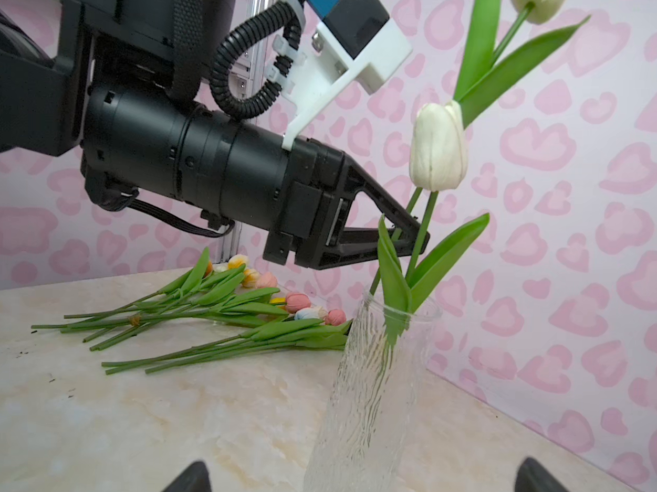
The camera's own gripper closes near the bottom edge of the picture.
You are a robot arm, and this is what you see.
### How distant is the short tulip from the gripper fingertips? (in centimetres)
~16.7 centimetres

